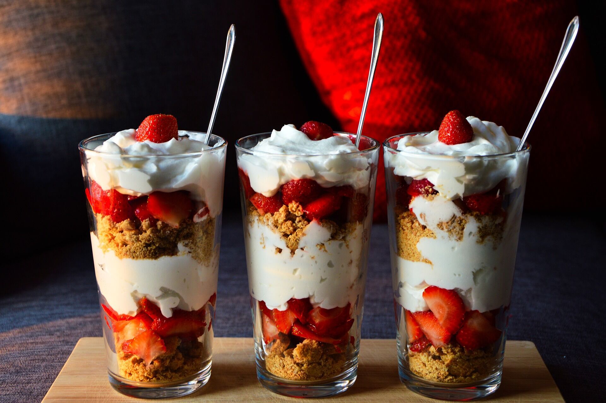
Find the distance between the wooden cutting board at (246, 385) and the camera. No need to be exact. Estimated at 59 centimeters.
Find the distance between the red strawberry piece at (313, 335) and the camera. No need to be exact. Estimated at 55 centimeters.
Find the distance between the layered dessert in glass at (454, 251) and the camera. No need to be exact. Estimated at 54 centimeters.
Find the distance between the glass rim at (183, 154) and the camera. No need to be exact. Estimated at 53 centimeters.
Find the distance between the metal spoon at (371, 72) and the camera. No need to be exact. Estimated at 58 centimeters.
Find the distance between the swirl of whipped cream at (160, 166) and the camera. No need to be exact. Estimated at 53 centimeters.
